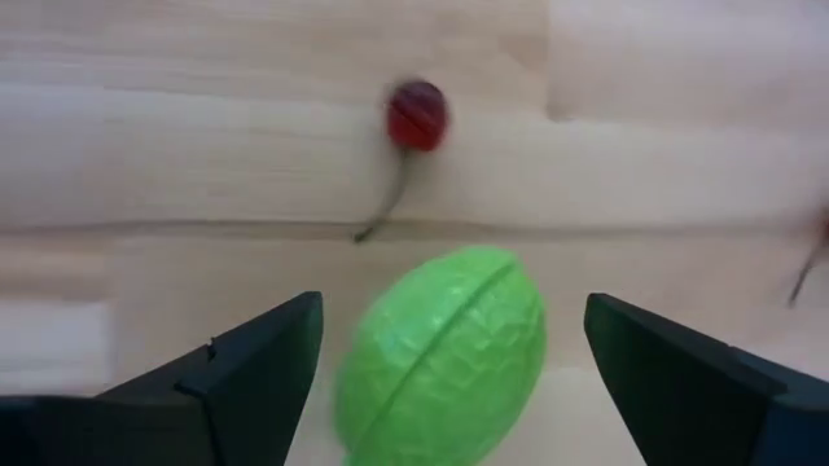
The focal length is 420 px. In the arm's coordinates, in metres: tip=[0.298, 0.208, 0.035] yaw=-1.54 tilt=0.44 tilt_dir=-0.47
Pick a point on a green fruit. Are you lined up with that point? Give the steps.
Green fruit: pixel (444, 360)
Where the gripper would land: (456, 309)
Error right in the image ≈ -0.004 m
Error up in the image ≈ -0.011 m
Image right, in the arm's axes = (cos(yaw), sin(yaw)) = (cos(-1.54), sin(-1.54)) = (0.031, -1.000)
Image up, in the arm's axes = (-sin(yaw), cos(yaw)) = (1.000, 0.031)
Move = error right × image right + error up × image up = -0.004 × (0.031, -1.000) + (-0.011) × (1.000, 0.031) = (-0.011, 0.004) m
Goal = tip + move = (0.298, 0.208) + (-0.011, 0.004) = (0.287, 0.212) m
Distance to move = √((-0.011)² + 0.004²) = 0.012 m
Lined up (within 0.02 m)? 0.012 < 0.02, so yes
